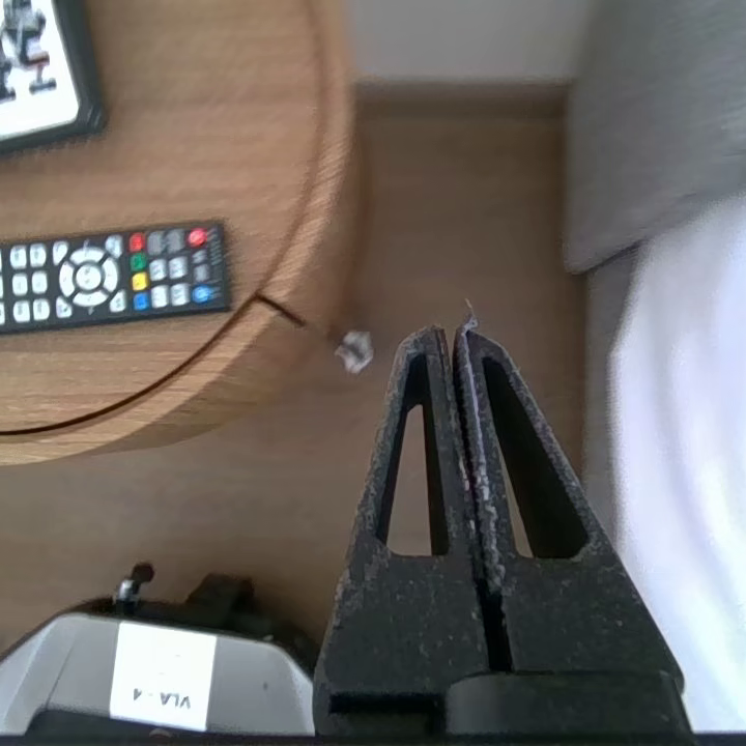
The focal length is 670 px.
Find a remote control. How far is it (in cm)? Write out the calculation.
Location: (128, 276)
Edge pixels: (51, 239), (60, 328)
Size in pixels = √((60 - 51)² + (328 - 239)²) = 89 px
True size ≈ 5.4 cm
Distance = focal length × true size / size in pixels = 670 × 5.4 / 89 = 40.7 cm
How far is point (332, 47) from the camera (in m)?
0.40
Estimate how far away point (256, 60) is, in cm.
40.3
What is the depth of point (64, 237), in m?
0.39
